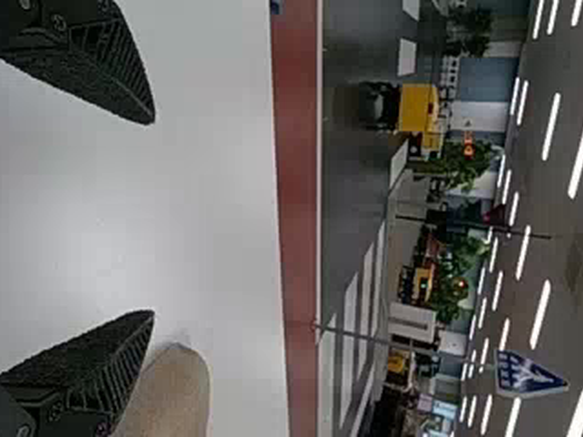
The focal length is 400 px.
1. In this picture, how far from the camera is the surface at (512,84)?
around 1254 cm
2. Between the surface at (184,263) and the surface at (306,53), what's the distance?
around 276 cm
3. i need the depth for the surface at (328,406)
around 458 cm
4. Check whether the distance from the camera to the surface at (217,82) is below 20 cm.
no
5. Verify: the surface at (265,104) has smaller depth from the camera than the surface at (359,243).
yes
6. Give the 3D distance separating the surface at (217,82) and the surface at (328,406).
around 481 cm
7. Estimate the true distance between the surface at (265,104) and the surface at (359,243).
around 479 cm
